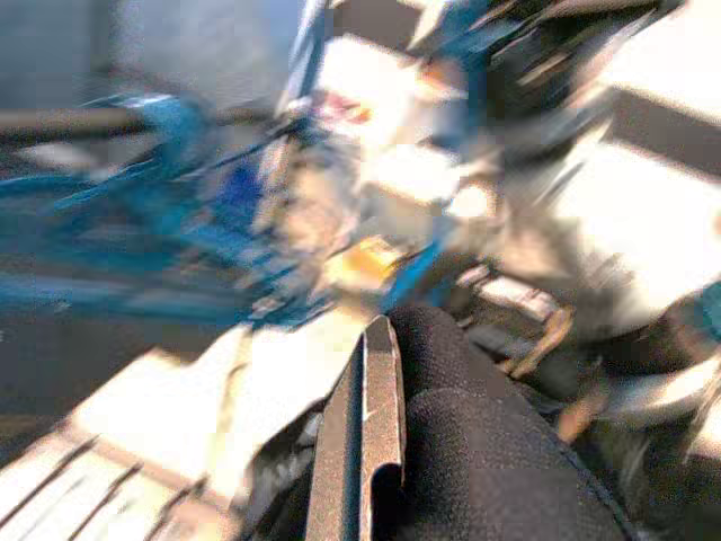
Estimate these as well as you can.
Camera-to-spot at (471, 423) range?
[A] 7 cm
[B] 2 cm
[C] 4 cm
[A] 7 cm

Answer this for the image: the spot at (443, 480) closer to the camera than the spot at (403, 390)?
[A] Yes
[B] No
[A] Yes

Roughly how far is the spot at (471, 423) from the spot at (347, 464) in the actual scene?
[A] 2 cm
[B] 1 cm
[A] 2 cm

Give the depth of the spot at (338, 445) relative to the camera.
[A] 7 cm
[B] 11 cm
[A] 7 cm

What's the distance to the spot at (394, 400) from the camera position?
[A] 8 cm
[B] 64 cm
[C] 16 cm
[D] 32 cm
[A] 8 cm

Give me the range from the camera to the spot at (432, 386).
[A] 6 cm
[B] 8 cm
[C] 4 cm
[B] 8 cm

